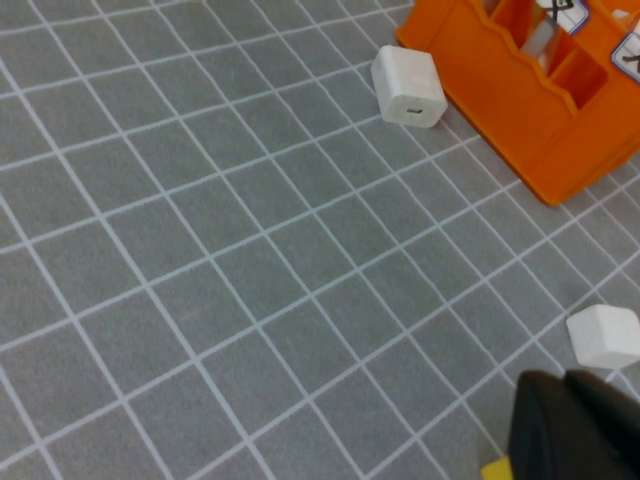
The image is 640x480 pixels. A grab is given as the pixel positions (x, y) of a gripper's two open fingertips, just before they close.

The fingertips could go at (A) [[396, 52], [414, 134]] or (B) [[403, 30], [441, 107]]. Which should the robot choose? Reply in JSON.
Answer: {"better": "A", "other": "slips"}

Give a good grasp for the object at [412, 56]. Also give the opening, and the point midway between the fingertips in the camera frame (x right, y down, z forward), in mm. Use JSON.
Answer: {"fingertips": [[370, 51], [415, 132]], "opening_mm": 85, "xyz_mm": [57, -127, 472]}

